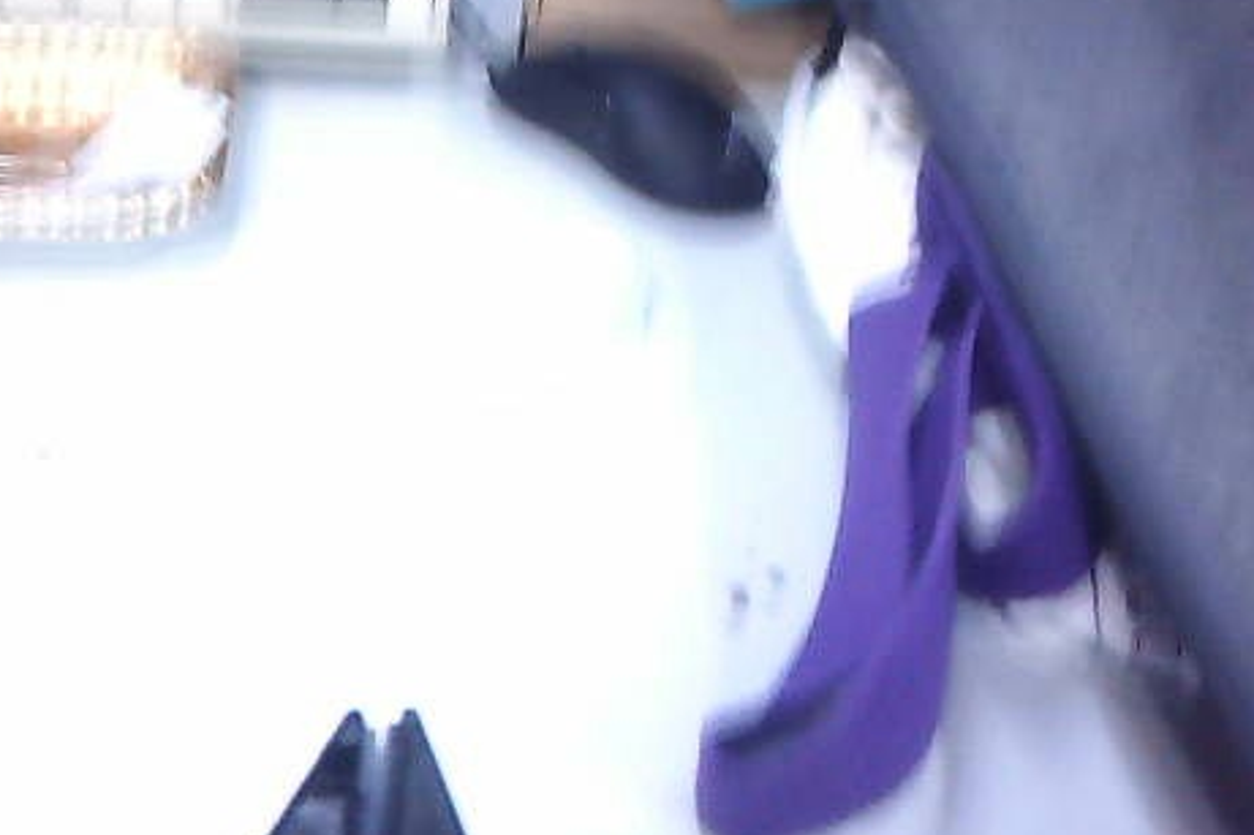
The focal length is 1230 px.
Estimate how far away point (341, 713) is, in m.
0.256
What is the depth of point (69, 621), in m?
0.270
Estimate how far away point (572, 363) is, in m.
0.360
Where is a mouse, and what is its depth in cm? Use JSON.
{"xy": [640, 121], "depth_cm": 43.9}
